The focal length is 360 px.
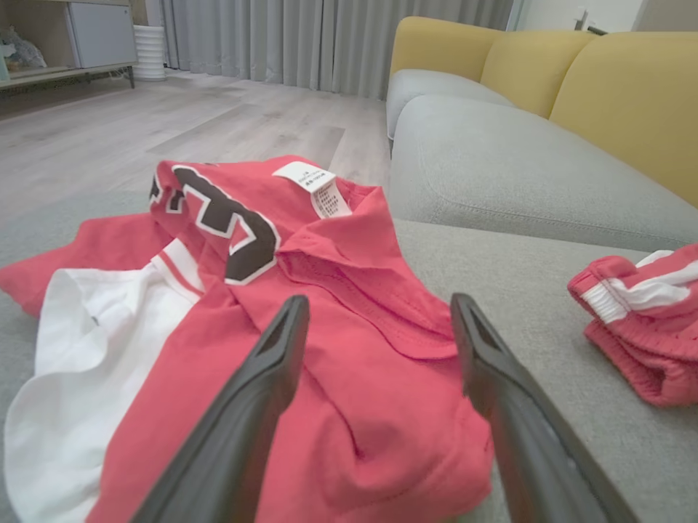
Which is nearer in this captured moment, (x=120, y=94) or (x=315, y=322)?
(x=315, y=322)

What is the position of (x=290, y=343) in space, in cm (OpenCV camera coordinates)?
(-1.4, 2.0, 8.6)

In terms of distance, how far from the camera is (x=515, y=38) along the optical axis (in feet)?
6.29

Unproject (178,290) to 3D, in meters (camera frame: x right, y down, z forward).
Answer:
(-0.086, 0.015, 0.186)

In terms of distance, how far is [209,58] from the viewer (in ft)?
10.92

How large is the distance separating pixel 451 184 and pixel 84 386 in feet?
1.72

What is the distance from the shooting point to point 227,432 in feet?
0.21

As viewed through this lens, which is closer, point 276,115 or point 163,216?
point 163,216

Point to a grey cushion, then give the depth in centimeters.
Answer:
(515, 166), 59.9 centimeters

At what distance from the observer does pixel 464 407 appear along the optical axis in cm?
15.3

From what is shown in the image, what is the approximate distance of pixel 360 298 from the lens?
0.645ft

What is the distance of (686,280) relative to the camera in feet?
0.64

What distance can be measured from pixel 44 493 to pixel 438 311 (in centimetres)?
16.9

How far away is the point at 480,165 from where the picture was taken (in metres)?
0.60

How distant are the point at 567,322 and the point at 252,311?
0.19m

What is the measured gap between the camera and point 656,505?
123 millimetres

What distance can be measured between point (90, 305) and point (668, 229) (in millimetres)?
699

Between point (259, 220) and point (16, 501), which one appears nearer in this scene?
point (16, 501)
